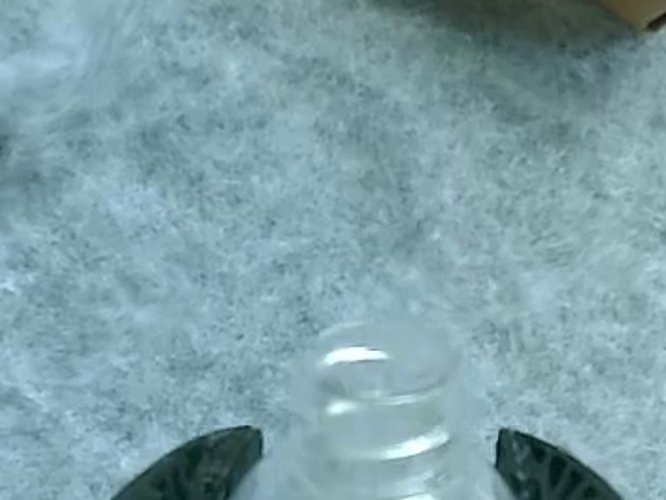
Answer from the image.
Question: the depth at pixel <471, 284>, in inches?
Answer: 7

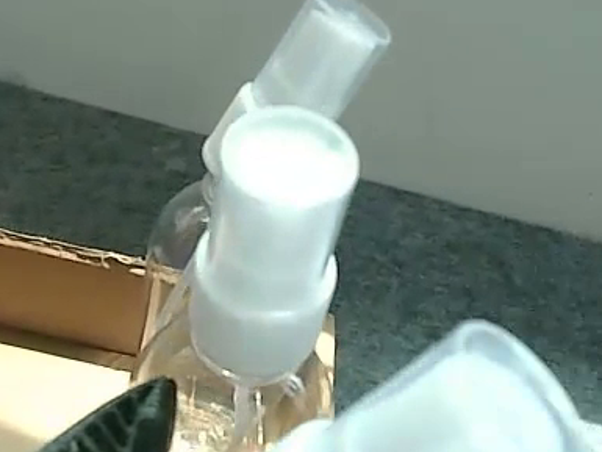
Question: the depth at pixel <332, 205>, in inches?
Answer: 4

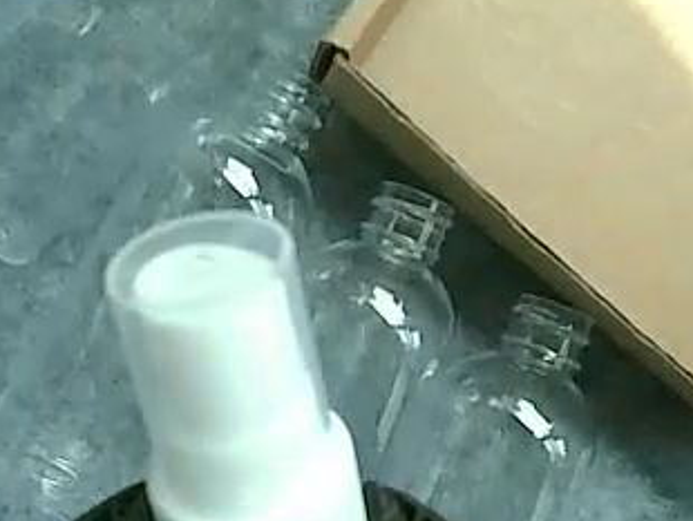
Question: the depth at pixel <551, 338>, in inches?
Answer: 10

